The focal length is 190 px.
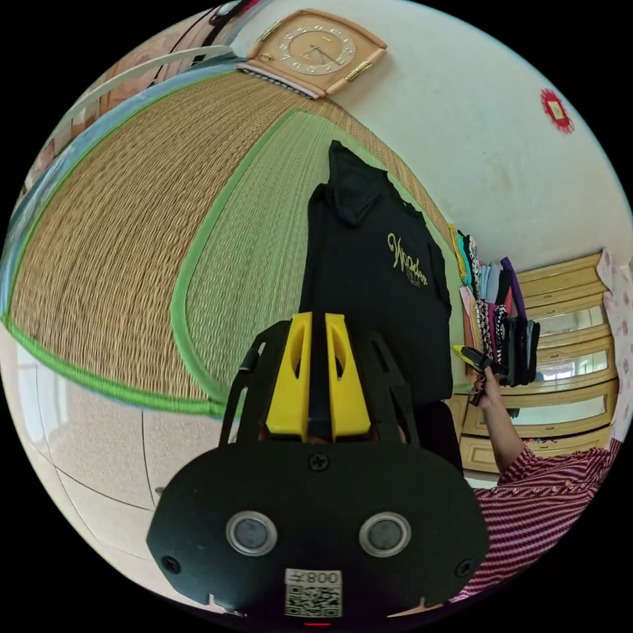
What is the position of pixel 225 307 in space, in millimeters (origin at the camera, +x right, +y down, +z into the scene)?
(-97, -15, 175)

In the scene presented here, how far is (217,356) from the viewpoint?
16.1 centimetres

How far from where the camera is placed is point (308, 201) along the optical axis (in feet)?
0.905

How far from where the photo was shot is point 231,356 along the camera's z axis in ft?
0.559

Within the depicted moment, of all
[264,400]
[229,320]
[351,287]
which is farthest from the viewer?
[351,287]

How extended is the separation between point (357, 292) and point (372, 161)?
0.526 metres

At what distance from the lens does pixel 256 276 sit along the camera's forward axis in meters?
0.203

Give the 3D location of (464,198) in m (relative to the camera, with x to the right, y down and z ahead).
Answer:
(0.854, -0.736, 0.749)

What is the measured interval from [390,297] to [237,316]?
283 millimetres

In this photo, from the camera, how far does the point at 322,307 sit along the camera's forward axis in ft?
0.813

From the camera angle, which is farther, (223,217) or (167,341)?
(223,217)

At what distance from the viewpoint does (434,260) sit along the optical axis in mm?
553

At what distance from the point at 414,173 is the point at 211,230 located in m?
1.073

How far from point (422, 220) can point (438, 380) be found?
1.778 feet

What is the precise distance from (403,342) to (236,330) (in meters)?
0.319

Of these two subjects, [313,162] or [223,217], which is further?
[313,162]

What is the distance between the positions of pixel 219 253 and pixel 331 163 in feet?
1.079

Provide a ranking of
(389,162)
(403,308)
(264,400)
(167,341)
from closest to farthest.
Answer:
(264,400), (167,341), (403,308), (389,162)

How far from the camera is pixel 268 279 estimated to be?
21.3 cm

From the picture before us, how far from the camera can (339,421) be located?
0.064 m

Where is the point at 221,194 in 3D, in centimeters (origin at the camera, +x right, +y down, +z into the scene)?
(-12.9, -16.6, 18.7)

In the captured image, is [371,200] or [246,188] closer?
[246,188]

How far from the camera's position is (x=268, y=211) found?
0.740ft
